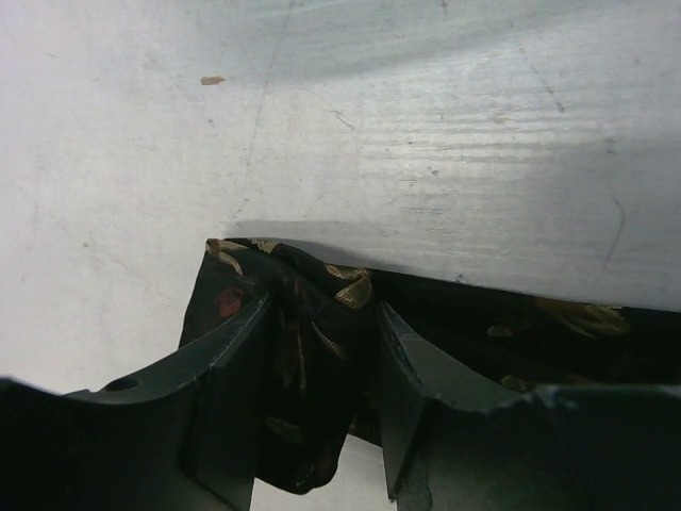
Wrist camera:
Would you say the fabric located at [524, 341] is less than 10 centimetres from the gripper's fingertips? yes
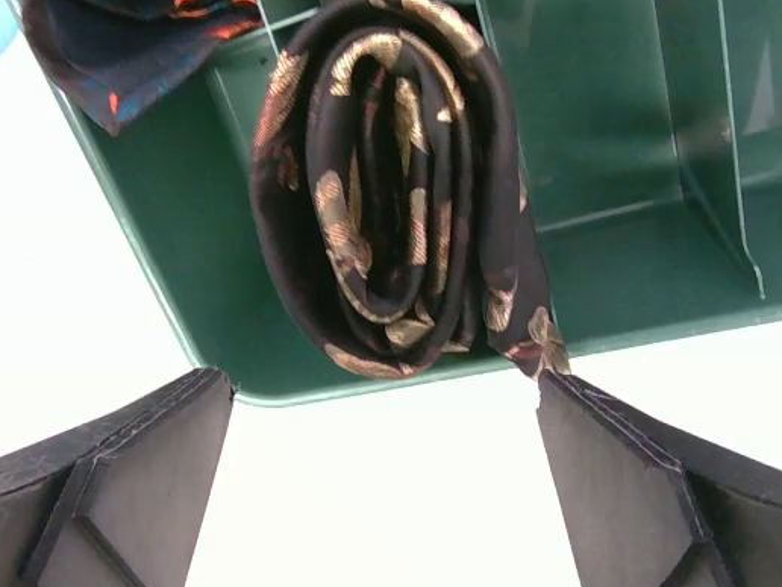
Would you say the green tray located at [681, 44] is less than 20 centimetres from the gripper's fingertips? yes
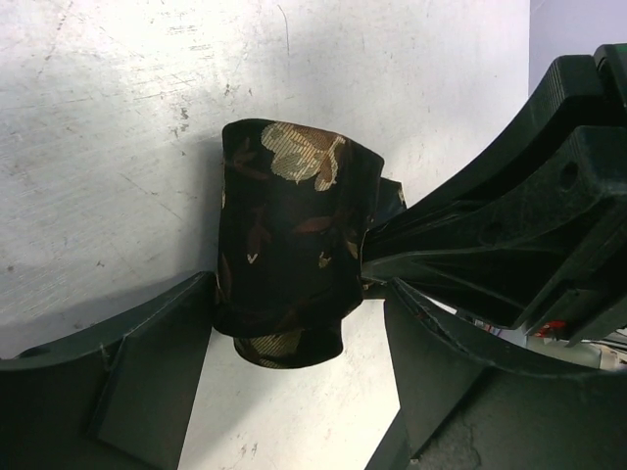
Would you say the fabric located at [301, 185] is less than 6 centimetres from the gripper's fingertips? yes
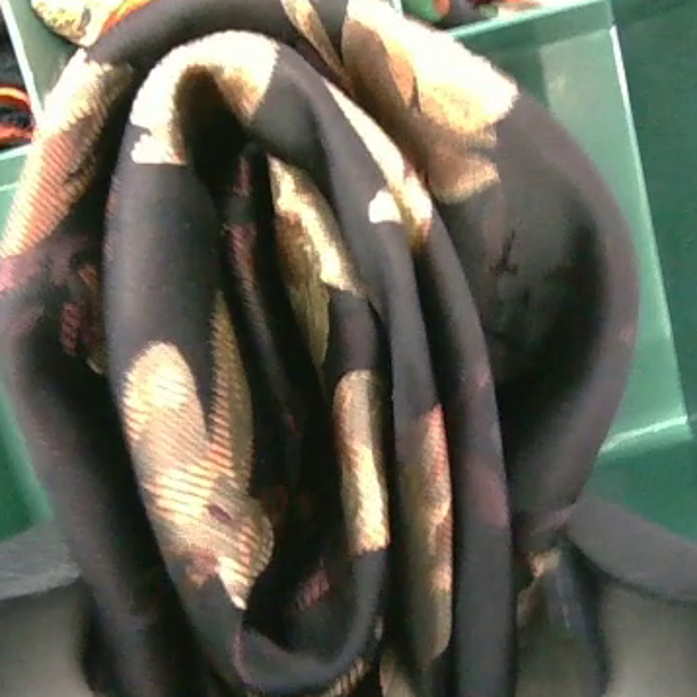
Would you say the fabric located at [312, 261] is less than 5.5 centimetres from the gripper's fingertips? no
